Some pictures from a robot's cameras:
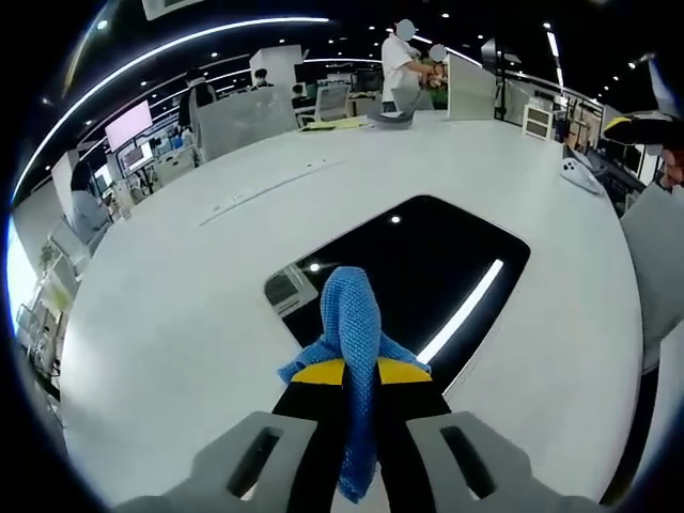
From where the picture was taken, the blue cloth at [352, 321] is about 116 mm away.
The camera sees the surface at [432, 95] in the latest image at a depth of 1379 mm.
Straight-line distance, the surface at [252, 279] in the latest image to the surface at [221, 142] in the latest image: 945 mm.
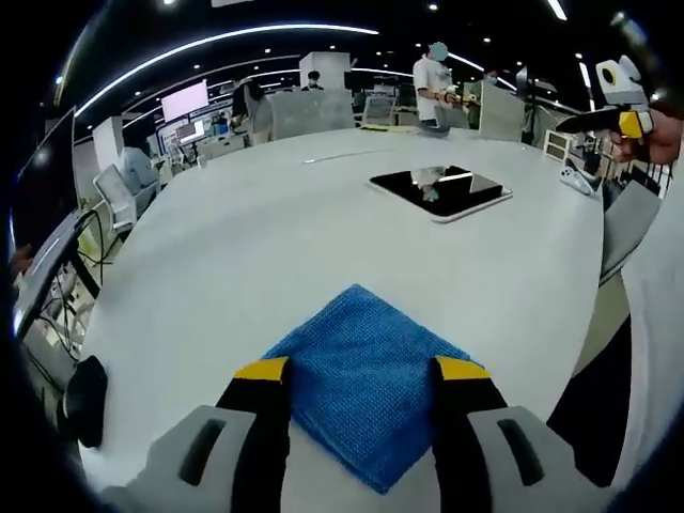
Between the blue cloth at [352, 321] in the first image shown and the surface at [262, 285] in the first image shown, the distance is 114 mm.
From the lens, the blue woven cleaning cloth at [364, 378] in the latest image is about 104 mm away.
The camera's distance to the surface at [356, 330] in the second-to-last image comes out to 112 mm.
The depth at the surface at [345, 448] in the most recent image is 79 mm.
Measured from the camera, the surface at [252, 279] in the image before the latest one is 202 mm away.
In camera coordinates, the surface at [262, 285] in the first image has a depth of 194 mm.
